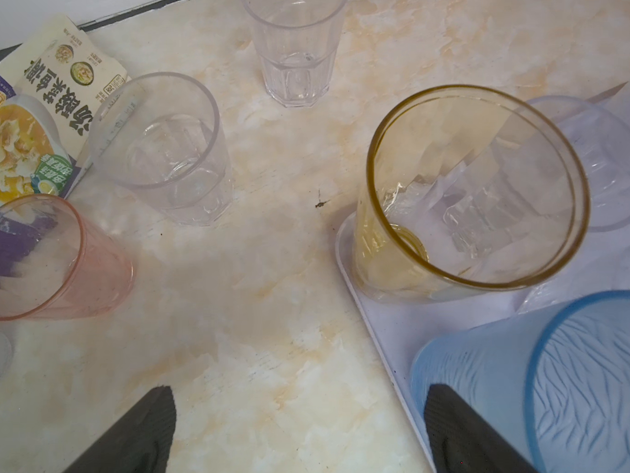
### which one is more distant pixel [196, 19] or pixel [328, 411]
Pixel [196, 19].

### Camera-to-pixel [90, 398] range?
0.221 m.

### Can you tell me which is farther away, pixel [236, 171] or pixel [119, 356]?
Pixel [236, 171].

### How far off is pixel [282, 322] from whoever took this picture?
0.241 m.

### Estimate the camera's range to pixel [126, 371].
0.227 m.

